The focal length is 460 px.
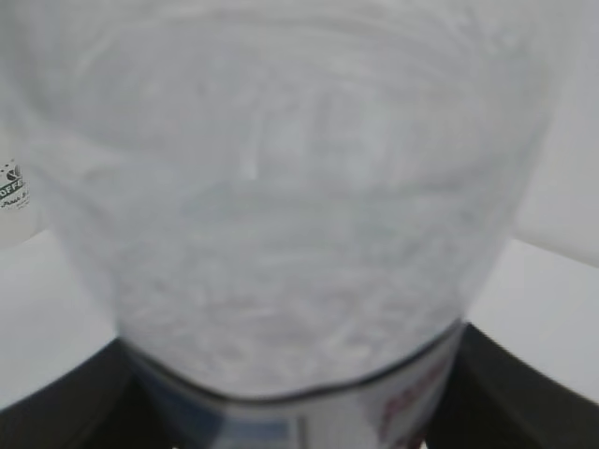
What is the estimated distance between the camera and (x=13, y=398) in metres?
0.305

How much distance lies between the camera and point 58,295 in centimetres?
38.0

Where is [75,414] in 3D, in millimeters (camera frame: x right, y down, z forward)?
(-33, 30, 67)

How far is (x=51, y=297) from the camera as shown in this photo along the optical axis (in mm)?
378

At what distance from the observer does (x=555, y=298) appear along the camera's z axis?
408mm

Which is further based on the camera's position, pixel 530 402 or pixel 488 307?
pixel 488 307

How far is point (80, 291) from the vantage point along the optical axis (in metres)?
0.385

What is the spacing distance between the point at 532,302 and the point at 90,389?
0.407 m

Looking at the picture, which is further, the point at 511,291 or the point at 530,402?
the point at 511,291

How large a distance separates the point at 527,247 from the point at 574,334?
106 mm

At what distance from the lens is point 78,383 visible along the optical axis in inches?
2.92

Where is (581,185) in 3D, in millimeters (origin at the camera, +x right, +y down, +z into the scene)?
(234, -18, 387)

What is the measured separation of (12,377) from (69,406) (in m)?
0.311

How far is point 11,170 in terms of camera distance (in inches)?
14.57

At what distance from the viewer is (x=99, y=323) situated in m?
0.359

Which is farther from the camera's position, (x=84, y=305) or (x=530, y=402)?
(x=84, y=305)

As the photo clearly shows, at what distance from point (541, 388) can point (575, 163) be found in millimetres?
366

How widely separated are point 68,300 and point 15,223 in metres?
0.092

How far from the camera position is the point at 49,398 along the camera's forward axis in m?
0.070

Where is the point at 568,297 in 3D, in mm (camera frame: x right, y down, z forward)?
(236, 80, 410)

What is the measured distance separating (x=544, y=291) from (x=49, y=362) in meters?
0.407
